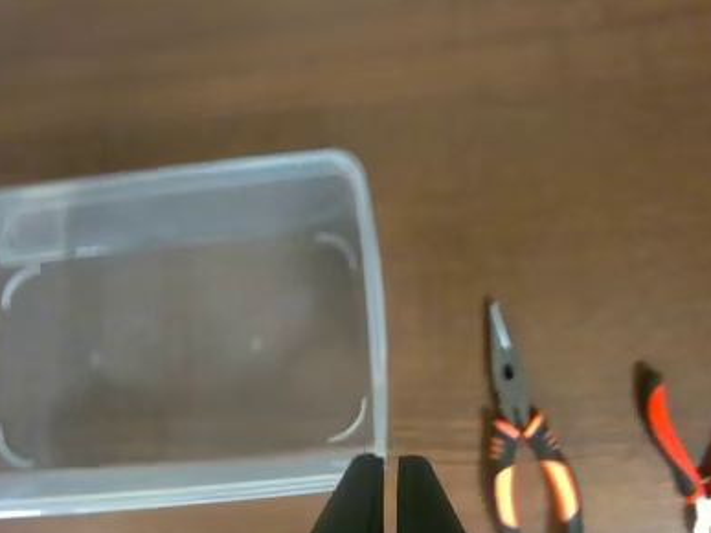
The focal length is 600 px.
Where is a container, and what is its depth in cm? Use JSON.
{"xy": [112, 329], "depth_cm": 43.9}
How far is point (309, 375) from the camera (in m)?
0.418
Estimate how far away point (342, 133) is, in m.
0.459
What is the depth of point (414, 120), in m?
0.456
